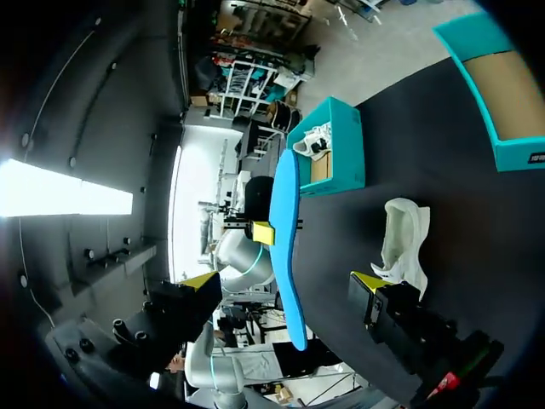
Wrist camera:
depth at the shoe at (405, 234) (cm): 35
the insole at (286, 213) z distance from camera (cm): 18
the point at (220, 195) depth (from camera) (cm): 403
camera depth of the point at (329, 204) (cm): 72
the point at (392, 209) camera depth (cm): 34
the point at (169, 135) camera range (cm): 393
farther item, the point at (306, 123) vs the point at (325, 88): point at (325, 88)
